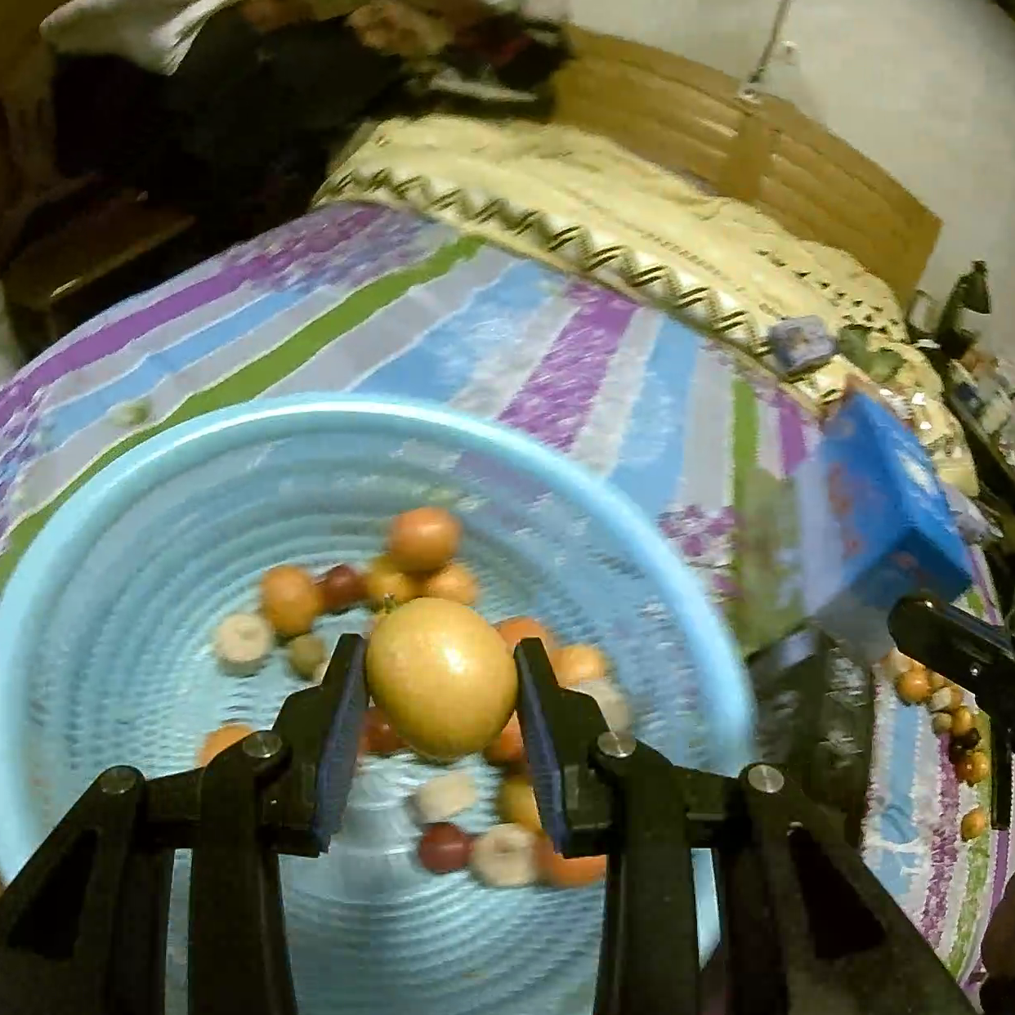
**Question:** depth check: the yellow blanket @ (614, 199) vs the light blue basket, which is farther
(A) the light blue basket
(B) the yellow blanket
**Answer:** B

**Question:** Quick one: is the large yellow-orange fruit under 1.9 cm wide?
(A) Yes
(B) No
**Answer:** B

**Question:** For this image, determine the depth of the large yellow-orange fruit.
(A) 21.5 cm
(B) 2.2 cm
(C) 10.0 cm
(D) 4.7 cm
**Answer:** C

